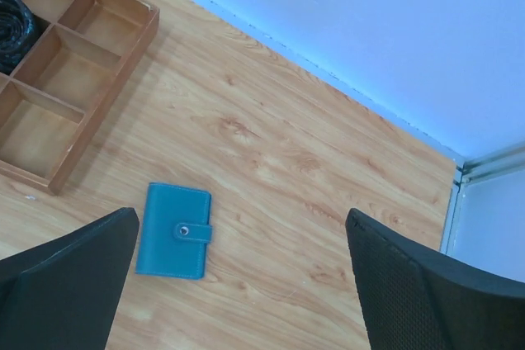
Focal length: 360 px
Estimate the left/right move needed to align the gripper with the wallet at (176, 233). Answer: left 8.0 cm
